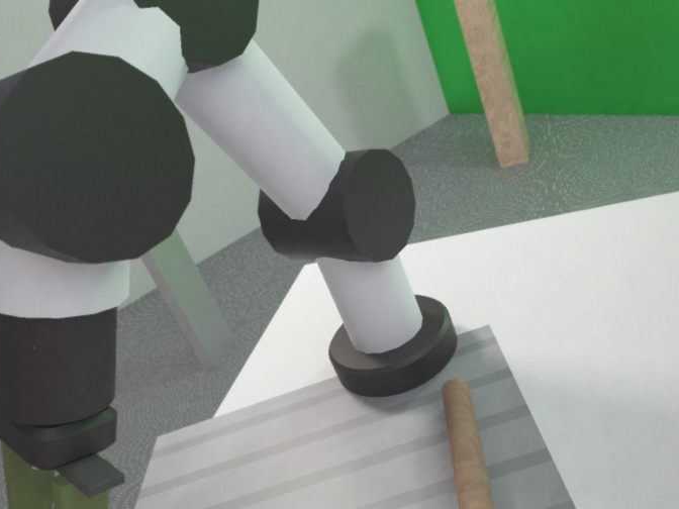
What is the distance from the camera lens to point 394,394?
0.607 meters

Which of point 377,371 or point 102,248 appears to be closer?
point 102,248

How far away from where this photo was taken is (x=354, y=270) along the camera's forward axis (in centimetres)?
58.0

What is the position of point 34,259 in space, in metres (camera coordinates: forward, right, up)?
(0.316, -0.147, -0.002)

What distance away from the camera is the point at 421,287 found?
77.0cm

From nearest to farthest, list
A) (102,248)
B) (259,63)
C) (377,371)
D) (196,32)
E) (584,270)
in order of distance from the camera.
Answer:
(102,248) → (196,32) → (259,63) → (377,371) → (584,270)

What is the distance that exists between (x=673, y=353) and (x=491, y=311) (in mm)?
189

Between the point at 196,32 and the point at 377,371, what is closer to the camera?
the point at 196,32

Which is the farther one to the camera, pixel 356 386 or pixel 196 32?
pixel 356 386

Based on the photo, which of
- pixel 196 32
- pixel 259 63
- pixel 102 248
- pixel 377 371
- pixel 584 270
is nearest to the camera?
pixel 102 248

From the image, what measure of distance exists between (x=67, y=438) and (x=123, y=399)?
2382 mm

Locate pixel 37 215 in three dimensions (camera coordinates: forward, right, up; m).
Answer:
(0.283, -0.131, 0.017)

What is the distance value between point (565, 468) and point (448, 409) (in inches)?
4.07

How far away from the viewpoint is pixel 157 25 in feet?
1.275

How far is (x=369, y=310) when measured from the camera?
1.964 feet

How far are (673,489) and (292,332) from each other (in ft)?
1.524

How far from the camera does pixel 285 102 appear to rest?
495 mm

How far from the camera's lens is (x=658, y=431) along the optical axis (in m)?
0.466

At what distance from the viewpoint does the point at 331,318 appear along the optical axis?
0.784 meters

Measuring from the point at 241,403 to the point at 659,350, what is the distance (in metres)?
0.415

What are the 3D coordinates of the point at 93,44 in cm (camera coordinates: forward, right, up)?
(35.2, -13.3, 11.3)

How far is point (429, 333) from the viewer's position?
0.617 metres

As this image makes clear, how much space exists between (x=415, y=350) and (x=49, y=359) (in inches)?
13.68
